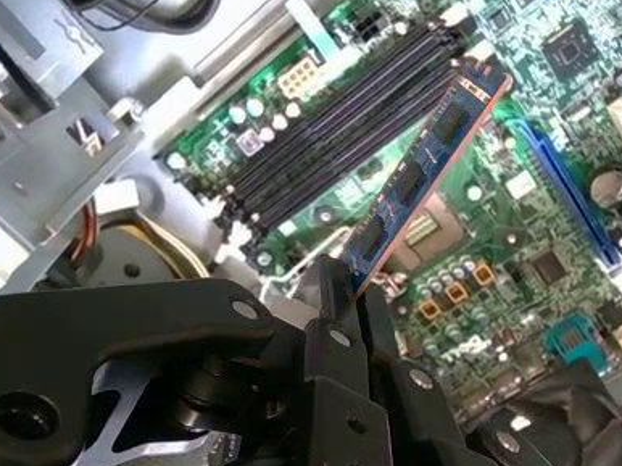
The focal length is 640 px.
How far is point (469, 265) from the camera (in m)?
0.359
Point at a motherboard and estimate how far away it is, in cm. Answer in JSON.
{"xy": [605, 187], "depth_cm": 34.0}
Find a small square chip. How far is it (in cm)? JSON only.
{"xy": [569, 50], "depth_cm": 31.0}
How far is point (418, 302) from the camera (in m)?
0.380
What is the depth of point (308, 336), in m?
0.119
